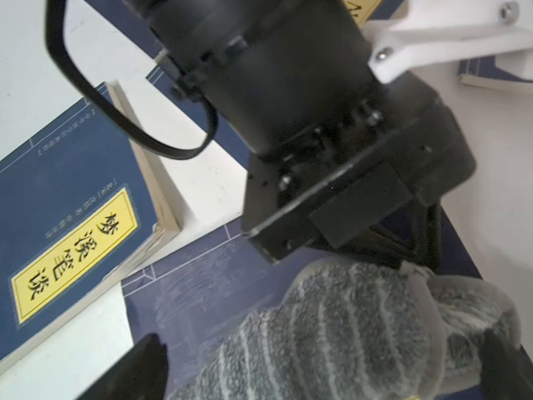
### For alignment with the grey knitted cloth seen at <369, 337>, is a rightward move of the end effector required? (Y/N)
Y.

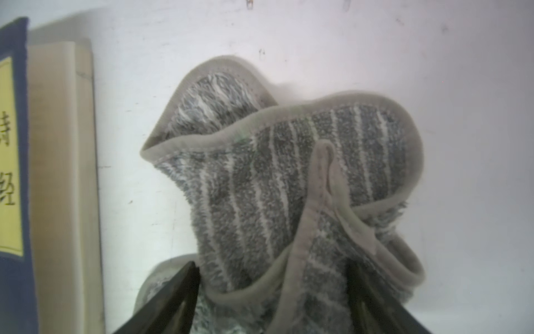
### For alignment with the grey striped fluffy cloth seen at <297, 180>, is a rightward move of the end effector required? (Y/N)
Y.

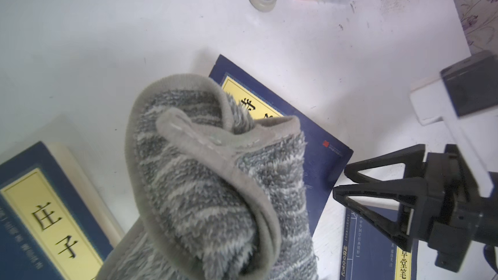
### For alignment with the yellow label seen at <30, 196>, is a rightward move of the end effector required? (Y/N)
N.

